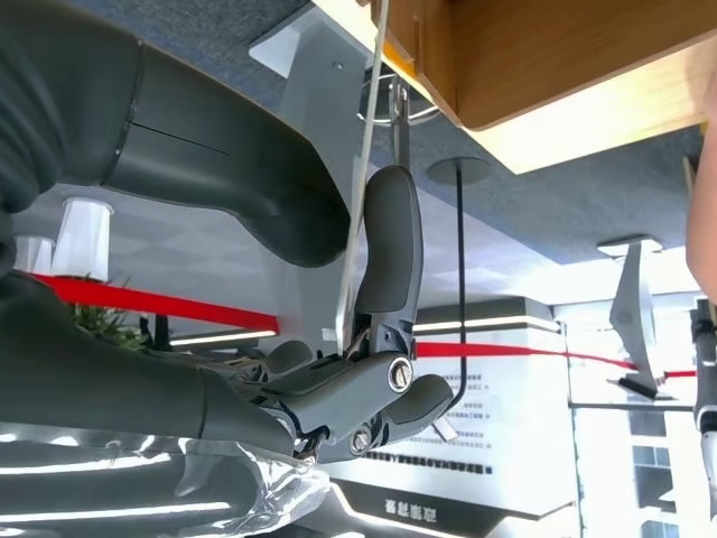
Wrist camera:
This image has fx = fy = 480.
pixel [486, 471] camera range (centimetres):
512.7
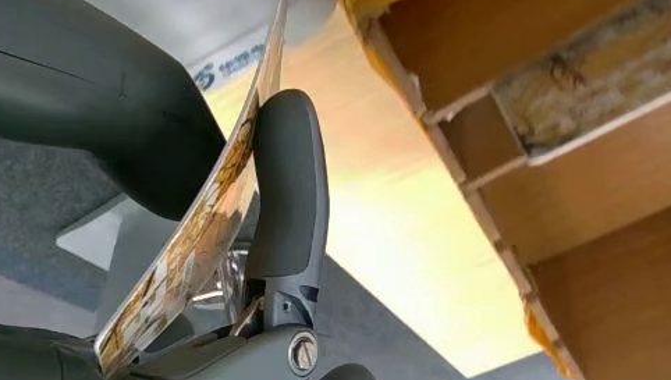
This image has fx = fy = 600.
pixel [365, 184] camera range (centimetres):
33.8
